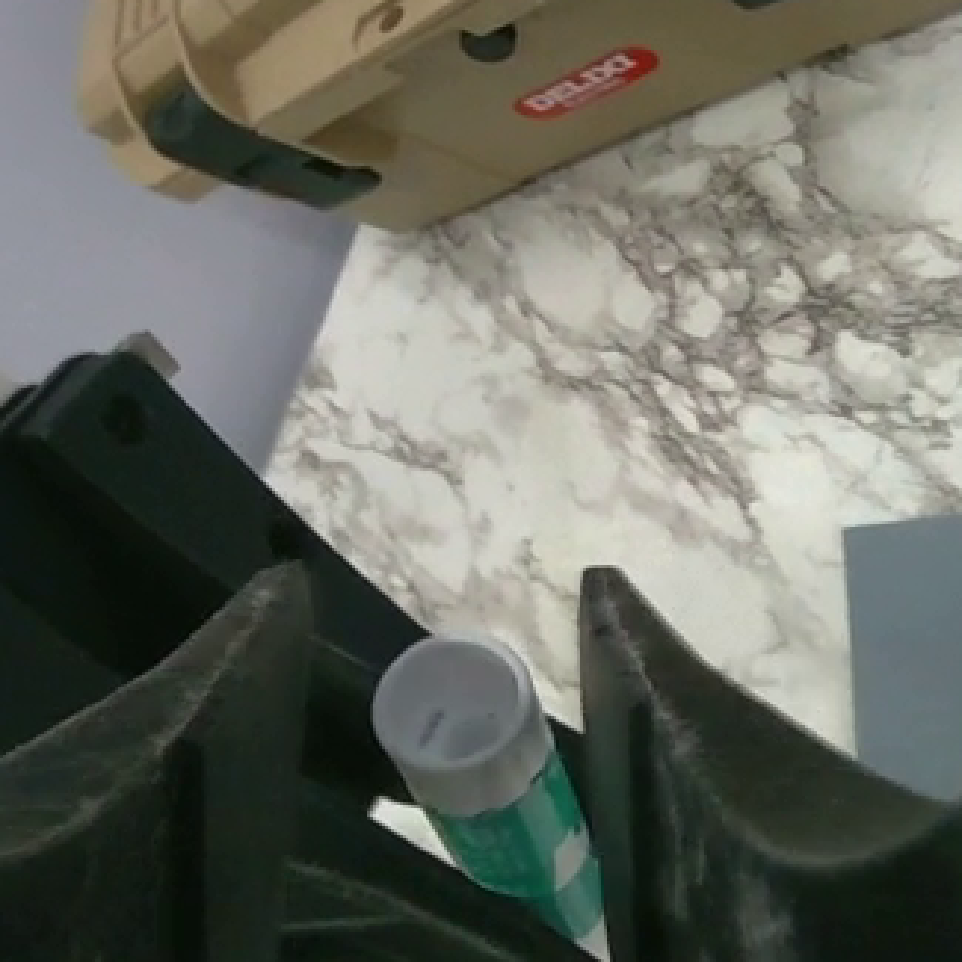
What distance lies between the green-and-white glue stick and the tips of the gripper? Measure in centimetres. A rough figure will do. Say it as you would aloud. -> Two centimetres.
